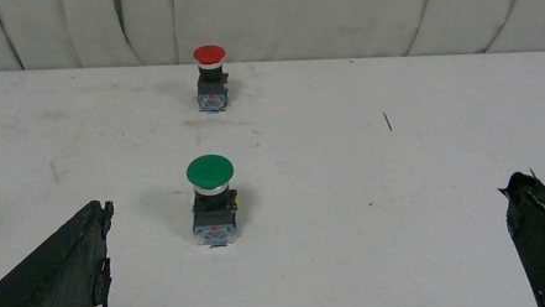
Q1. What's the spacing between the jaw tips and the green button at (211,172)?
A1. 309 millimeters

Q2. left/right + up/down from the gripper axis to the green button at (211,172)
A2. 39 millimeters left, then 189 millimeters down

